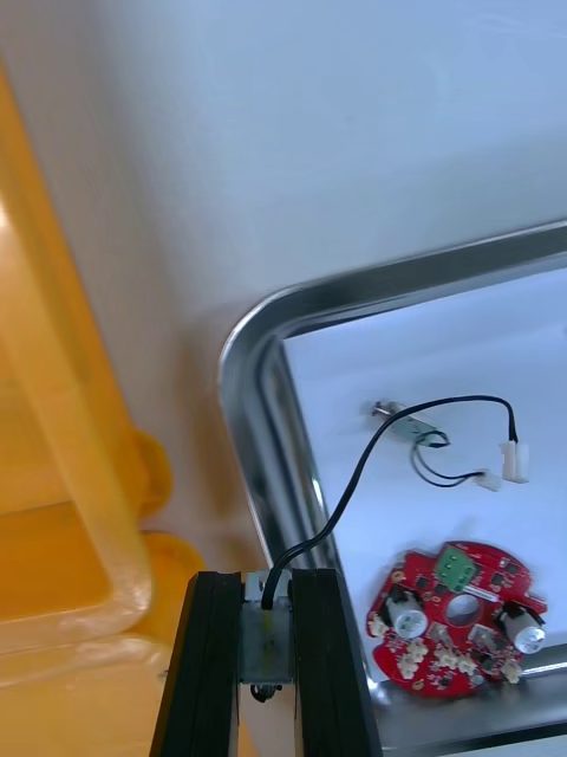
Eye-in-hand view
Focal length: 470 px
1. If one arm comes in from the left edge of the photo and another from the right, which arm is farther from the yellow bin at 73,479, left or right?
right
2. Suppose someone pokes the white plug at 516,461 so it slides left in the picture; does it go away from the centre or toward the centre of the frame?
toward the centre
